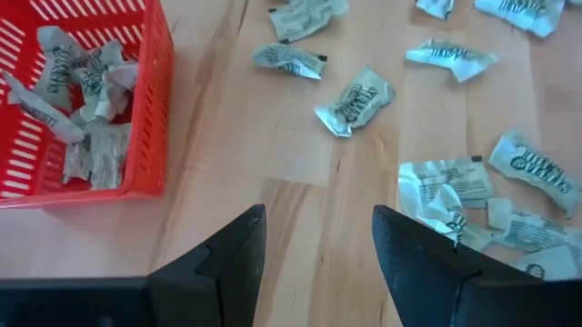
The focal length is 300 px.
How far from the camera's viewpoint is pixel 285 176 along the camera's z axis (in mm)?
193

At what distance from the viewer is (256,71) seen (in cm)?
22.1

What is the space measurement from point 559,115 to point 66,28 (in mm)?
351

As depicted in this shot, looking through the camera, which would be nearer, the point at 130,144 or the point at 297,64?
the point at 130,144

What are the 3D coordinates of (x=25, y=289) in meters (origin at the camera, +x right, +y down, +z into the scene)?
(-0.032, 0.015, 0.035)

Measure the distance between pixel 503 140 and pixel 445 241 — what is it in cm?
14.7

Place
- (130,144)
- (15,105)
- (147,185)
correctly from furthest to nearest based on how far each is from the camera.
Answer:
(15,105) > (147,185) > (130,144)

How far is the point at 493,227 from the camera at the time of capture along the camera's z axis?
0.171m

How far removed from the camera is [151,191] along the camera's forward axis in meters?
0.176

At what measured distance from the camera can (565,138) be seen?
19.0 cm

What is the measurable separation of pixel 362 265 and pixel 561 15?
9.52 inches

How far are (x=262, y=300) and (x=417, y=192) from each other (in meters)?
0.113

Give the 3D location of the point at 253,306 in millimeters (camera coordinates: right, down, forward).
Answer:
(-12, 41, 86)

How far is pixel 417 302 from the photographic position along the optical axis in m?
0.075

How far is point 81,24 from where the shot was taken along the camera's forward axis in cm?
21.0

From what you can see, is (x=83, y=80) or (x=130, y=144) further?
(x=83, y=80)

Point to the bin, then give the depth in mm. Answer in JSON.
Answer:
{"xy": [145, 118], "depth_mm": 161}

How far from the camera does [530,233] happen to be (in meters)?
0.164
